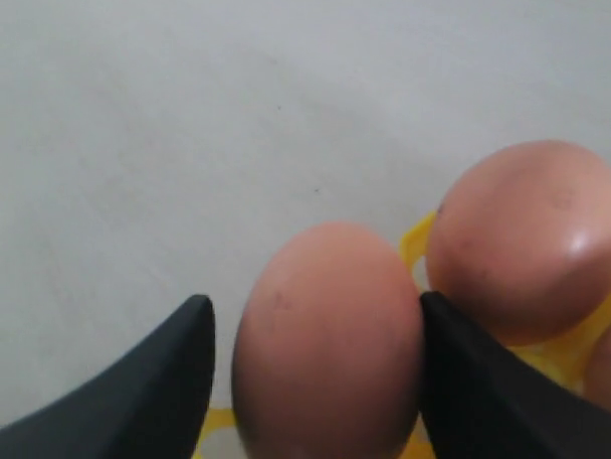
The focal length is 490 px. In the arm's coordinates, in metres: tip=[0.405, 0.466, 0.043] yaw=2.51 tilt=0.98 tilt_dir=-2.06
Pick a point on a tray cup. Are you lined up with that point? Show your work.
Tray cup: pixel (563, 353)
Where the gripper would land, going straight down: (317, 328)
Error right in the image ≈ 0.062 m
Error up in the image ≈ 0.001 m
Image right, in the arm's axes = (cos(yaw), sin(yaw)) = (cos(2.51), sin(2.51)) = (-0.807, 0.590)
Image up, in the arm's axes = (-sin(yaw), cos(yaw)) = (-0.590, -0.807)
Move = error right × image right + error up × image up = 0.062 × (-0.807, 0.590) + 0.001 × (-0.590, -0.807) = (-0.051, 0.036) m
New position = tip + move = (0.405, 0.466) + (-0.051, 0.036) = (0.354, 0.502) m
Distance to move = √((-0.051)² + 0.036²) = 0.062 m
Lined up (within 0.02 m)? 0.062 ≥ 0.02, so no
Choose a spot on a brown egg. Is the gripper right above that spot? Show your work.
Brown egg: pixel (327, 348)
Where the gripper would land, going straight down: (317, 328)
Error right in the image ≈ 0.007 m
Error up in the image ≈ -0.012 m
Image right, in the arm's axes = (cos(yaw), sin(yaw)) = (cos(2.51), sin(2.51)) = (-0.807, 0.590)
Image up, in the arm's axes = (-sin(yaw), cos(yaw)) = (-0.590, -0.807)
Move = error right × image right + error up × image up = 0.007 × (-0.807, 0.590) + (-0.012) × (-0.590, -0.807) = (0.001, 0.014) m
New position = tip + move = (0.405, 0.466) + (0.001, 0.014) = (0.406, 0.480) m
Distance to move = √(0.001² + 0.014²) = 0.014 m
Lined up (within 0.02 m)? 0.014 < 0.02, so yes
